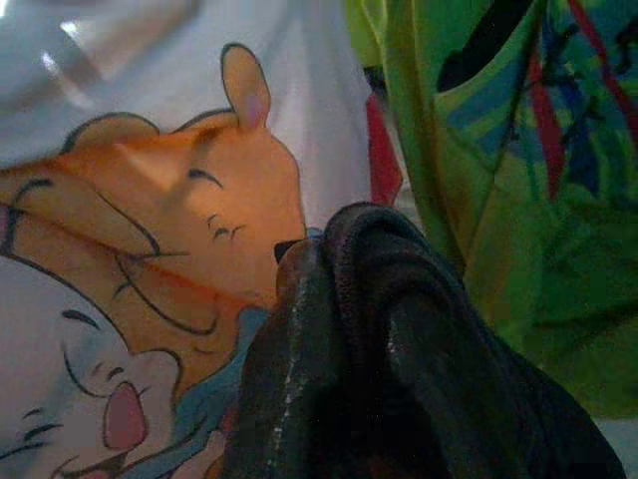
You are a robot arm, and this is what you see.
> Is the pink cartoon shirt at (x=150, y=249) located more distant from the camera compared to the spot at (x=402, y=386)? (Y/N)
Y
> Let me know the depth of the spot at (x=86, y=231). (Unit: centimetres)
About 14.6 centimetres.
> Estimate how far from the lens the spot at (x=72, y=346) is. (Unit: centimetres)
About 14.1 centimetres from the camera.
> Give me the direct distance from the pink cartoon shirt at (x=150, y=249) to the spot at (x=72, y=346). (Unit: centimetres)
roughly 4.5 centimetres
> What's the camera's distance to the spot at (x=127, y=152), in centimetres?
Its depth is about 15.5 centimetres.
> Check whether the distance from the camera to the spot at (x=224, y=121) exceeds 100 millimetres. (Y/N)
Y
